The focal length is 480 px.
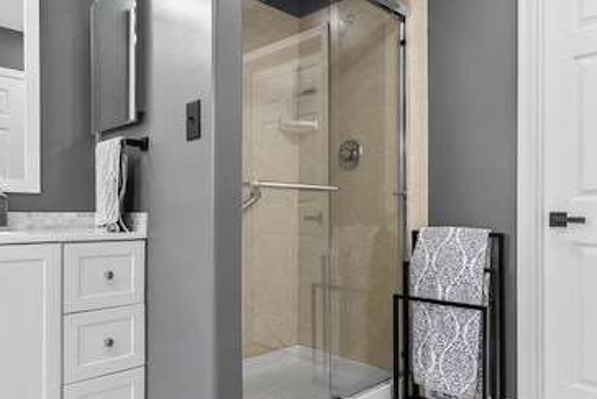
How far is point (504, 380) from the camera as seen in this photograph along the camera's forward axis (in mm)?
2113

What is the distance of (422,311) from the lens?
224cm

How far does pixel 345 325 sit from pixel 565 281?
1.00 m

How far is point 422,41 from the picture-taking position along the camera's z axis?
248 centimetres

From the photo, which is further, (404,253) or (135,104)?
(404,253)

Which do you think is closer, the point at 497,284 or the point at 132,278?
the point at 132,278

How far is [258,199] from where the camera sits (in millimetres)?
2023

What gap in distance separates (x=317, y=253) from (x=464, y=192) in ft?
2.50

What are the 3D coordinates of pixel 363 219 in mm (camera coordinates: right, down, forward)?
(326, 103, 2442)

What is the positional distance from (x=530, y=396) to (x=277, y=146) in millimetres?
1542

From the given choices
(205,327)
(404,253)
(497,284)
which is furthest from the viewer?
(404,253)

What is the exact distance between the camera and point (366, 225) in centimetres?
245

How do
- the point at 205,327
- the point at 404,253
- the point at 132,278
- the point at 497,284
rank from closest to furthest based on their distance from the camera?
the point at 205,327 → the point at 132,278 → the point at 497,284 → the point at 404,253

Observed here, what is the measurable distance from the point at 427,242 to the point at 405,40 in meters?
1.07

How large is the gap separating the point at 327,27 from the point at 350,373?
1.68 m

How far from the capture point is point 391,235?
2504 mm

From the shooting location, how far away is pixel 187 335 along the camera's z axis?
1609mm

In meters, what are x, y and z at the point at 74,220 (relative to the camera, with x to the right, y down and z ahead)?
(-1.00, 0.10, 2.10)

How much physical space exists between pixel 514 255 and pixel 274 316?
1.10 meters

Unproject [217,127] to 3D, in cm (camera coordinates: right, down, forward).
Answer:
(-26, -23, 153)

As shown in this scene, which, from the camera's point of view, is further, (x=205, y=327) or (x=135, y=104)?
(x=135, y=104)

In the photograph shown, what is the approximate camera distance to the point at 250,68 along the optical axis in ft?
6.60

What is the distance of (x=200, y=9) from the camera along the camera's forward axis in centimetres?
160
